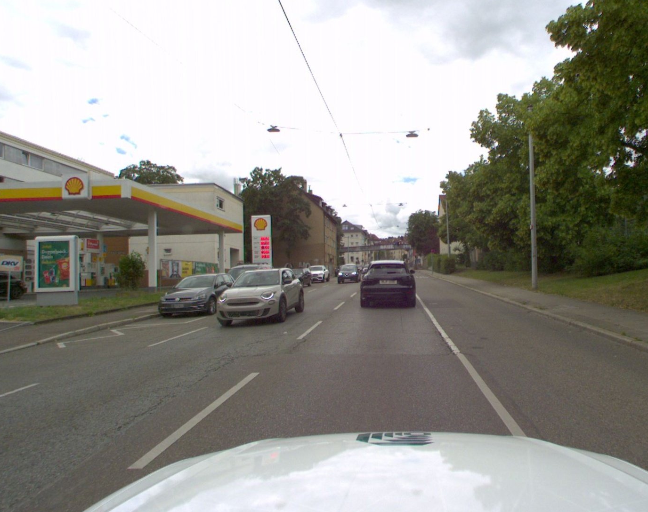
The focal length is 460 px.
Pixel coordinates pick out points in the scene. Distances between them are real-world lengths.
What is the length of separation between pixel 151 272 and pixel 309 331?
58.1 ft

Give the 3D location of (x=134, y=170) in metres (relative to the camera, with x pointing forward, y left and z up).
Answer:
(65.89, 24.88, 11.32)

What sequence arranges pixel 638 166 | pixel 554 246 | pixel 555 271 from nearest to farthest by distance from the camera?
pixel 638 166 → pixel 554 246 → pixel 555 271

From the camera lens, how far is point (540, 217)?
21.7 meters

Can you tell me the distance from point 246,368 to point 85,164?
49.8m

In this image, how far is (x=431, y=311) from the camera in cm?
1418

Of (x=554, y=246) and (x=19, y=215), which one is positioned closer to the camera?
(x=554, y=246)

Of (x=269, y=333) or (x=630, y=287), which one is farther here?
(x=630, y=287)

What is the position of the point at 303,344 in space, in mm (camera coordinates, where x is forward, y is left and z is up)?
(8919, 325, -1690)

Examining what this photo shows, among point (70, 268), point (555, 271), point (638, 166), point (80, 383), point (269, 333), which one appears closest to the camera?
point (80, 383)

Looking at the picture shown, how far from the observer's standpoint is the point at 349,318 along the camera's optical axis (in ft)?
43.0

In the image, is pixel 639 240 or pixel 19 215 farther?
pixel 19 215

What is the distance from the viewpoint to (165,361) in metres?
8.26

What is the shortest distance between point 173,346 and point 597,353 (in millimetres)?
8043

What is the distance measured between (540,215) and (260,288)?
15350mm

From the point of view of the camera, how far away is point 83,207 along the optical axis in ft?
88.9

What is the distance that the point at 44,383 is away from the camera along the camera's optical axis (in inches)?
283

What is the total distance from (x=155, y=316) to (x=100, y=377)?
981 cm

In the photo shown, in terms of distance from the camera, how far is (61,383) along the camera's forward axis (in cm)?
703

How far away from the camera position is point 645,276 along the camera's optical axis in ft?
51.0

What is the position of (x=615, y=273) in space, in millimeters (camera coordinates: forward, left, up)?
(18494, -12853, -775)

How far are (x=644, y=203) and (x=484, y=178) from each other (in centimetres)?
1140

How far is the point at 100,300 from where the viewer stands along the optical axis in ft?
67.9
